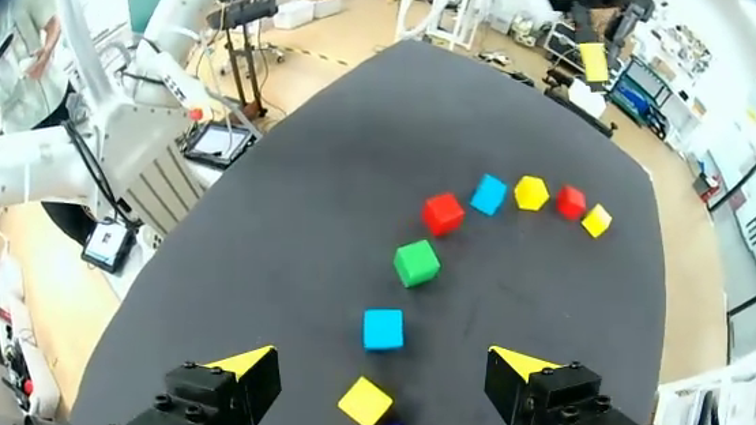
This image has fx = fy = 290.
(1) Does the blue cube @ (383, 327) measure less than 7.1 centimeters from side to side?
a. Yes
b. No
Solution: a.
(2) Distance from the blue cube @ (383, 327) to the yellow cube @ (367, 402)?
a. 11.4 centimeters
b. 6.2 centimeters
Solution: b.
